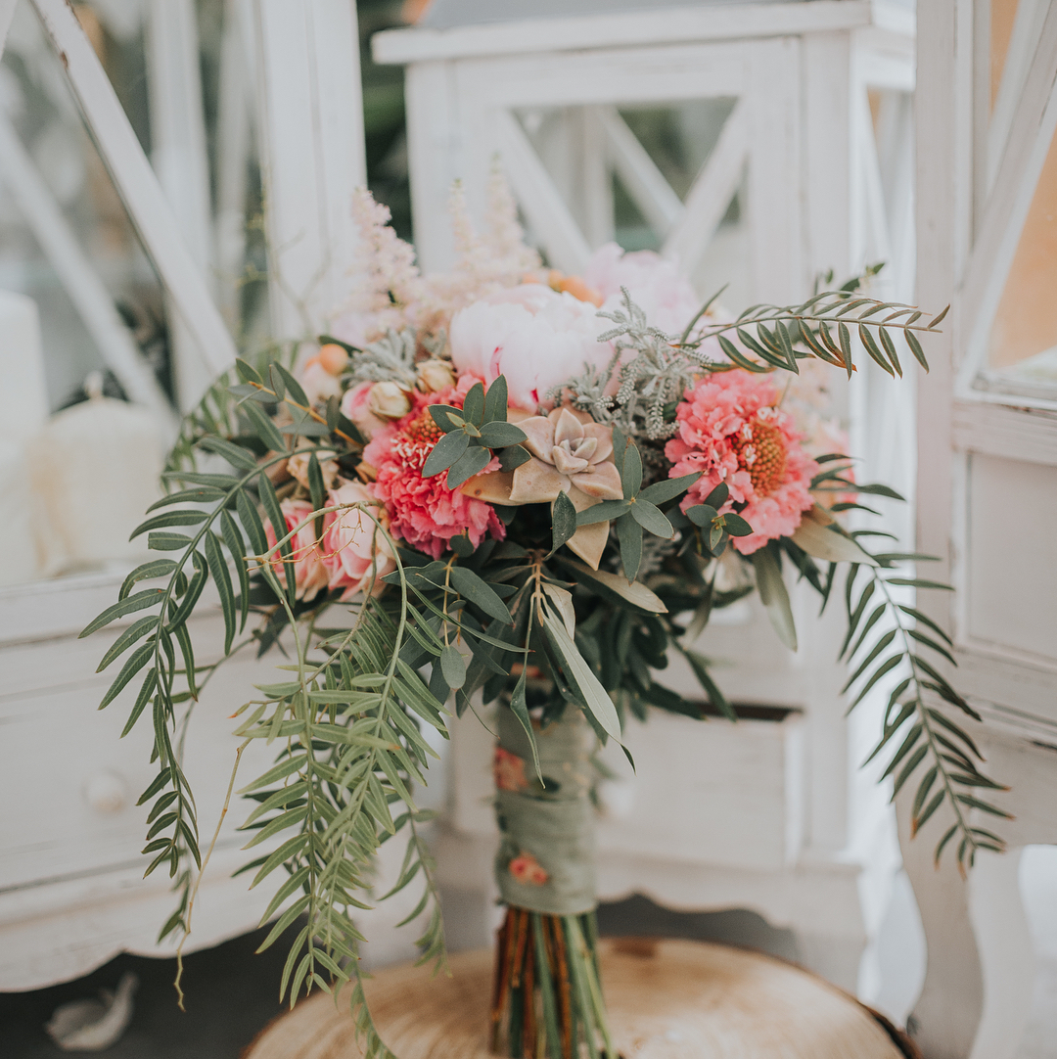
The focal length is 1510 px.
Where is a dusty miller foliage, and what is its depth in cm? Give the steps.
Position in the image: (638, 376)
Edges: (595, 416), (684, 336)
Size in the image = sqrt((684 - 595)**2 + (416 - 336)**2) = 120 px
Actual size ~ 5.6 cm
Depth = focal length * actual size / size in the image = 1510 * 5.6 / 120 = 70.5 cm
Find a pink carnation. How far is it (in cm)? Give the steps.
Position in the image: (743, 453)
Edges: (703, 379), (789, 533)
Size in the image = sqrt((789 - 703)**2 + (533 - 379)**2) = 176 px
Actual size ~ 8.2 cm
Depth = focal length * actual size / size in the image = 1510 * 8.2 / 176 = 70.4 cm
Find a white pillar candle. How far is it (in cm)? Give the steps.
Position in the image: (98, 480)
Edges: (85, 569), (100, 378)
Size in the image = sqrt((100 - 85)**2 + (569 - 378)**2) = 192 px
Actual size ~ 10.9 cm
Depth = focal length * actual size / size in the image = 1510 * 10.9 / 192 = 85.7 cm
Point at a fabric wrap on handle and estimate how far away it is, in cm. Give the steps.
Position in the image: (545, 816)
Edges: (543, 727), (550, 914)
Size in the image = sqrt((550 - 543)**2 + (914 - 727)**2) = 187 px
Actual size ~ 9.9 cm
Depth = focal length * actual size / size in the image = 1510 * 9.9 / 187 = 79.9 cm
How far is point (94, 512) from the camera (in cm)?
86.3
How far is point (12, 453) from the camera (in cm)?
83.8
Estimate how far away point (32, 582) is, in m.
0.838
